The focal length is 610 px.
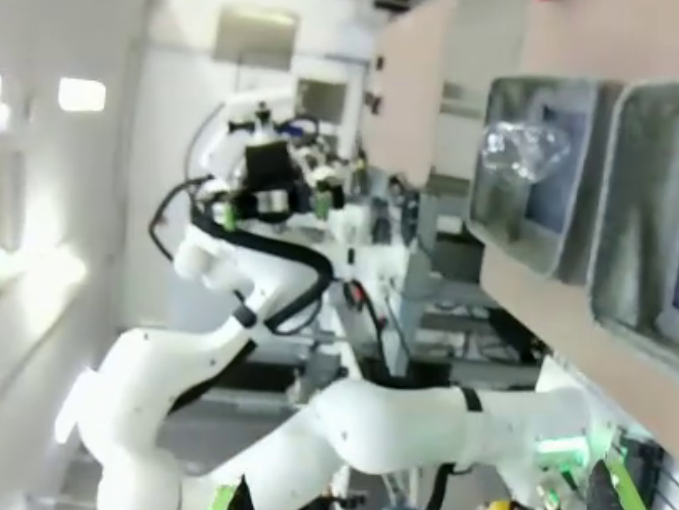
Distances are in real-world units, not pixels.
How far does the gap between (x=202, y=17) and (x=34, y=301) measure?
341.3 centimetres

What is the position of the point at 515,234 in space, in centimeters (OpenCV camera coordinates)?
(24.8, -3.3, 84.7)

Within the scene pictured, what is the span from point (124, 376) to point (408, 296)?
117.7 centimetres

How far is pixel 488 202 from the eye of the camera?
0.86 metres

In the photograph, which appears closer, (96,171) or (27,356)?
(27,356)

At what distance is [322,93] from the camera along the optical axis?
5679 mm

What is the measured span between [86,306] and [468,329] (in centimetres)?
320.2

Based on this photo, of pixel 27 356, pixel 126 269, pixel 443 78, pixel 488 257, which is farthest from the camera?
pixel 126 269

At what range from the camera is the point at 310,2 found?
566.5 cm

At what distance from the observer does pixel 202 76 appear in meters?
5.58

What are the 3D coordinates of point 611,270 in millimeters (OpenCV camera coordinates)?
(243, 10, 515)

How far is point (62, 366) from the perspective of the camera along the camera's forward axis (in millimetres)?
3888

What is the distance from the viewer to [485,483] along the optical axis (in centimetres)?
291.7

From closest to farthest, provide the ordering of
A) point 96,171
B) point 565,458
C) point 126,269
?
1. point 565,458
2. point 96,171
3. point 126,269

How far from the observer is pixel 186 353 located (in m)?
0.80

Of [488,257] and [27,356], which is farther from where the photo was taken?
[27,356]

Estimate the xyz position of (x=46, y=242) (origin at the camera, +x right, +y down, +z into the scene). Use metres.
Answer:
(-1.831, -0.117, 3.551)

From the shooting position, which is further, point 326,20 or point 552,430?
point 326,20

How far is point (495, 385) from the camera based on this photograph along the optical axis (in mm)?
2083

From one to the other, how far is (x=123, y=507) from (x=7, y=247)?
2.75 m

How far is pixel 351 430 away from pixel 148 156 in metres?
5.22

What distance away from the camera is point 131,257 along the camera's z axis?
548.3 centimetres

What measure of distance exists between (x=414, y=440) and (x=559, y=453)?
0.749ft
